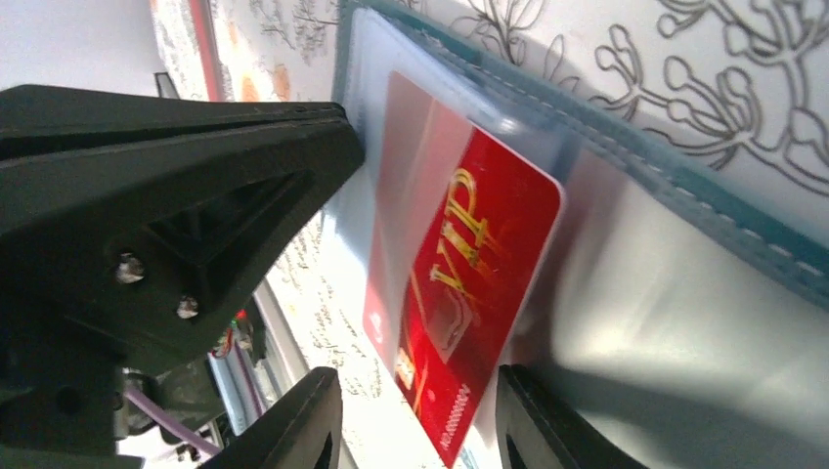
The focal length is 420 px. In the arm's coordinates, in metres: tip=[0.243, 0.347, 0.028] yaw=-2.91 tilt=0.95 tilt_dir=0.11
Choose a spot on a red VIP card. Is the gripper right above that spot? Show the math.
Red VIP card: at (467, 199)
Spot straight below the gripper: (450, 374)
Error right in the image ≈ 0.005 m
Error up in the image ≈ 0.044 m
Image right, in the arm's axes = (cos(yaw), sin(yaw)) = (cos(-2.91), sin(-2.91)) = (-0.973, -0.230)
Image up, in the arm's axes = (-sin(yaw), cos(yaw)) = (0.230, -0.973)
Move = error right × image right + error up × image up = 0.005 × (-0.973, -0.230) + 0.044 × (0.230, -0.973) = (0.005, -0.044) m
Target = tip + move = (0.243, 0.347) + (0.005, -0.044) = (0.248, 0.303) m
Distance to move = √(0.005² + (-0.044)²) = 0.044 m
Lined up (within 0.02 m)? 0.044 ≥ 0.02, so no
